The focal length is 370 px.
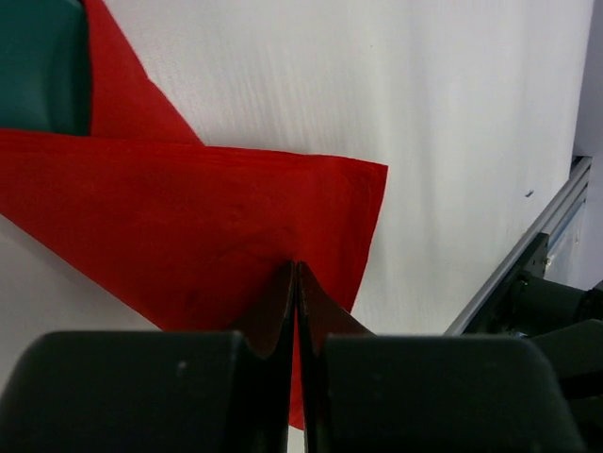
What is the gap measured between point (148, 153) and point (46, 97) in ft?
0.090

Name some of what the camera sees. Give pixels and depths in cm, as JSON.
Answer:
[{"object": "dark teal-green utensil", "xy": [37, 58], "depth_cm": 9.0}, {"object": "single paper napkin", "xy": [189, 209], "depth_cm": 11.9}]

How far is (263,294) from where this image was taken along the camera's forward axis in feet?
0.362

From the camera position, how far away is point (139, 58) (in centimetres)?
10.9

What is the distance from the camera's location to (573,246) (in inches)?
23.27

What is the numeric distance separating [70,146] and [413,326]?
0.244 meters

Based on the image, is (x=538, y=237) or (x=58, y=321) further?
(x=538, y=237)

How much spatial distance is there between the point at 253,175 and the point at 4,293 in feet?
0.265

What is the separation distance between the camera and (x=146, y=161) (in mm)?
109

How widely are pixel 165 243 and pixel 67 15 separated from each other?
65mm

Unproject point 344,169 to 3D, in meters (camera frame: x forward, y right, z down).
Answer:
(0.164, 0.019, -0.026)

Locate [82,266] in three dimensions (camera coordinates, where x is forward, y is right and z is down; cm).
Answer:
(10.3, -6.2, 1.1)

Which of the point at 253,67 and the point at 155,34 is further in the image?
the point at 253,67

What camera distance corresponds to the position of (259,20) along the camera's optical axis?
13.3 centimetres

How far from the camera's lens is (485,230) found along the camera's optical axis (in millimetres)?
327

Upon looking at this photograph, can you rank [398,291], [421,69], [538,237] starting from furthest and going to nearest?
[538,237]
[398,291]
[421,69]

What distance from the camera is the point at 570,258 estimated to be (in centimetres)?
59.5

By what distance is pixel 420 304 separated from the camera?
271mm
